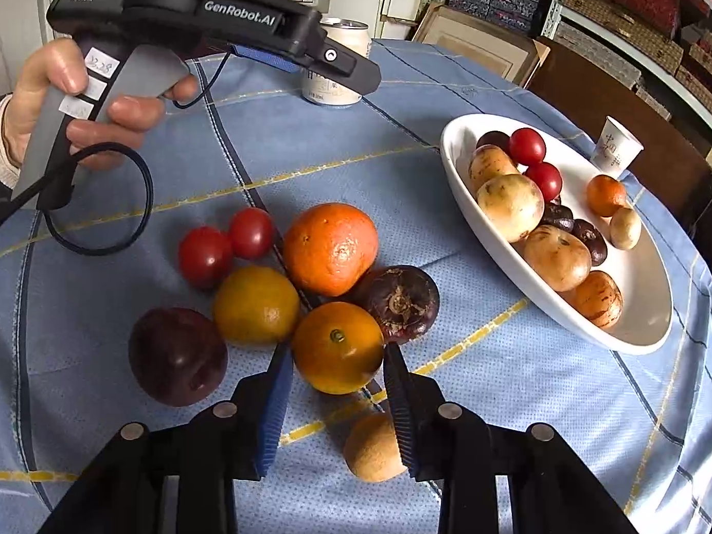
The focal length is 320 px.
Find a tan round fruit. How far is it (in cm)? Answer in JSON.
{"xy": [369, 450], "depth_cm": 10.1}
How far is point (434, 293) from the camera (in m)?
0.147
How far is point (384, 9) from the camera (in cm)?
113.1
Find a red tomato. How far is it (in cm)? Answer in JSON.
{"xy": [249, 232], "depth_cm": 15.5}
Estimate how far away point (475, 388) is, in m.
0.143
